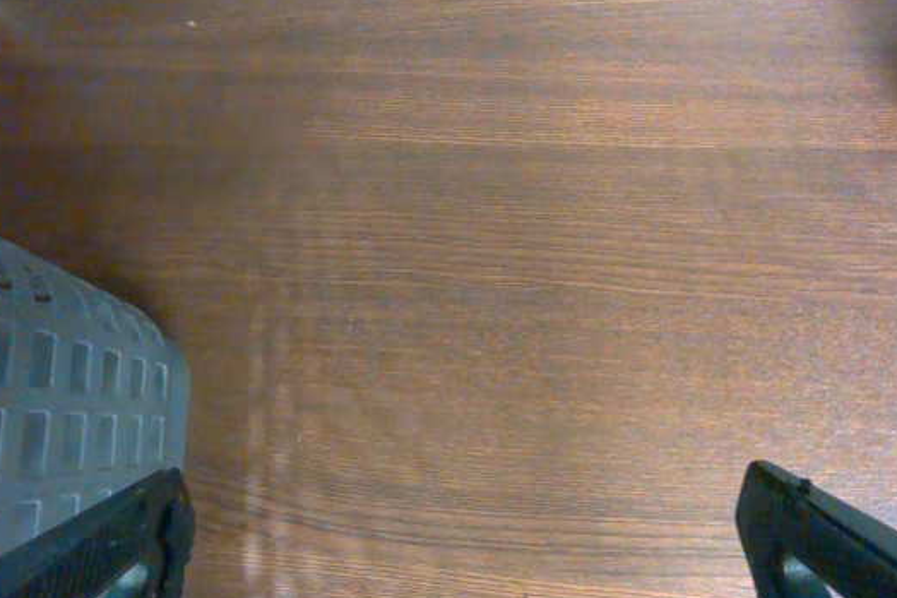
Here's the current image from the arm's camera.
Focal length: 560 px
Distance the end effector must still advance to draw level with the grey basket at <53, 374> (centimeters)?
13.3cm forward.
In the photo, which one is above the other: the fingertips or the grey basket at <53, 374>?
The grey basket at <53, 374> appears above the fingertips in the photo.
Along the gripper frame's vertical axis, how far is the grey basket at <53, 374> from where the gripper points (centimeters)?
You'd move 6.5cm down.
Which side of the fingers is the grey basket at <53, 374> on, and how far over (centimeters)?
Roughly 18.4cm left for the grey basket at <53, 374>.
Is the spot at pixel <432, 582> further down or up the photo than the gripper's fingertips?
The spot at pixel <432, 582> is further down in the photo.
